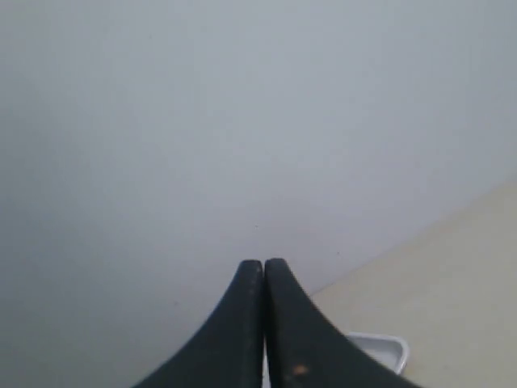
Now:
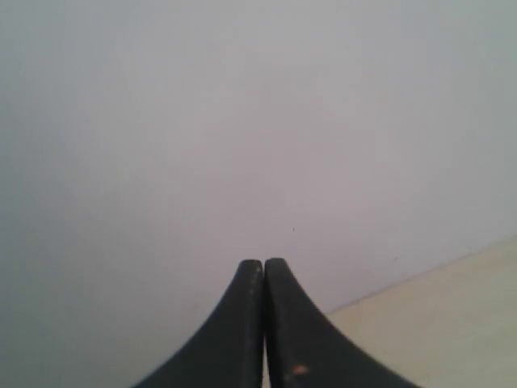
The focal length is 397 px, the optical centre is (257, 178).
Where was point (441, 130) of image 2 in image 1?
[354, 128]
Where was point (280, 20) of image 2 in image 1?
[235, 50]
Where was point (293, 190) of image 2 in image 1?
[250, 180]
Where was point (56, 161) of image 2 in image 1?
[65, 160]
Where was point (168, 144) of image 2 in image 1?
[153, 144]
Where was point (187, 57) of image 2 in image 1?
[170, 77]
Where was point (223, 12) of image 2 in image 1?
[195, 45]
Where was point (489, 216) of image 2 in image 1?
[400, 198]
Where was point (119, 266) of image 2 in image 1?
[107, 256]
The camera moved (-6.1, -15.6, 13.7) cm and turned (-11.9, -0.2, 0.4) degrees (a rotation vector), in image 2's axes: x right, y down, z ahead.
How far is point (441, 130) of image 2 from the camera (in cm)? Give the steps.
Match in image 1: (354, 128)
Lens distortion: small
Without the rotation = (354, 128) rotated by (11.9, 0.2, -0.4) degrees = (360, 40)
Parallax in y = 40 - 130 = -90 px
Pixels from centre = 40 - 178 = -138 px
Depth = (focal length · move down - pixels from centre · move ahead) / parallax = (397 · (-15.6) - (-138) · 13.7) / (-90) = (-6193.2 - (-1890.6)) / (-90) = -4302.6 / (-90) = 47.8 cm
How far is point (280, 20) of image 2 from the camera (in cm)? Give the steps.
Match in image 1: (235, 50)
Lens distortion: small
Without the rotation = (235, 50) rotated by (11.9, 0.2, -0.4) degrees = (233, -49)
Parallax in y = -49 - 20 = -69 px
Pixels from centre = -49 - 178 = -227 px
Depth = (focal length · move down - pixels from centre · move ahead) / parallax = (397 · (-15.6) - (-227) · 13.7) / (-69) = (-6193.2 - (-3109.9)) / (-69) = -3083.3 / (-69) = 44.7 cm
